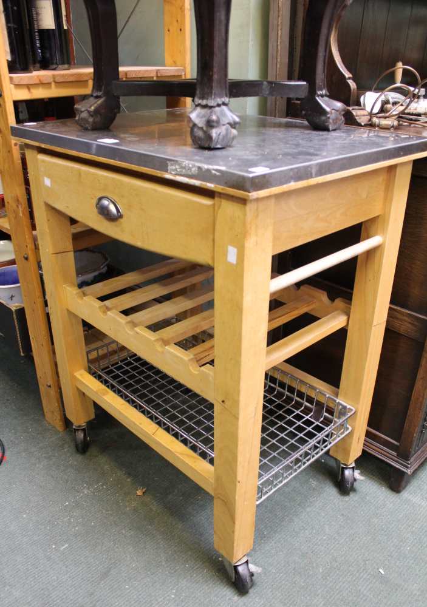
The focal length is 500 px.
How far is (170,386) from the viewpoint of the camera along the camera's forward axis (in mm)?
1449

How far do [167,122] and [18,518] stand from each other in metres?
0.96

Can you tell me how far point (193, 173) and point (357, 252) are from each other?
1.21 feet

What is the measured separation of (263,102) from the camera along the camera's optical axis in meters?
1.41

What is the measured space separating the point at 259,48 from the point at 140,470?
1.15m

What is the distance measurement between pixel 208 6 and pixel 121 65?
3.54 ft

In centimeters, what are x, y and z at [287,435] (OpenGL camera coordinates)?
(21, -37, -139)

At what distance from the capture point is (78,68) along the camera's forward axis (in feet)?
4.14

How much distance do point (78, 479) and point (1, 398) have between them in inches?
18.1

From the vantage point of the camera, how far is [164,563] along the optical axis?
3.45ft

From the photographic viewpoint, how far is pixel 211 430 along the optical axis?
1409mm

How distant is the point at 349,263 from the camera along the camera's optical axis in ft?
3.87

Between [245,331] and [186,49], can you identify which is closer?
[245,331]

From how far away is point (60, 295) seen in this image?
45.6 inches

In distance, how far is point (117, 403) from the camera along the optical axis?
1.15 metres

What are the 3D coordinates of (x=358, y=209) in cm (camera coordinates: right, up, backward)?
(25, 16, -87)

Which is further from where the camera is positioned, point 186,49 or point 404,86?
point 186,49

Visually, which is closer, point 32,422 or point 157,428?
point 157,428

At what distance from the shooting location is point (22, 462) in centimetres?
131

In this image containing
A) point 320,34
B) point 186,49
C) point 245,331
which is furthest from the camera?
point 186,49

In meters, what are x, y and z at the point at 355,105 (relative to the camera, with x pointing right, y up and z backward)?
(0.31, 0.43, -1.09)

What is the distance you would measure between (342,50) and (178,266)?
69 centimetres

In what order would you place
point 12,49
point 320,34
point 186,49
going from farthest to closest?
point 186,49 > point 12,49 > point 320,34
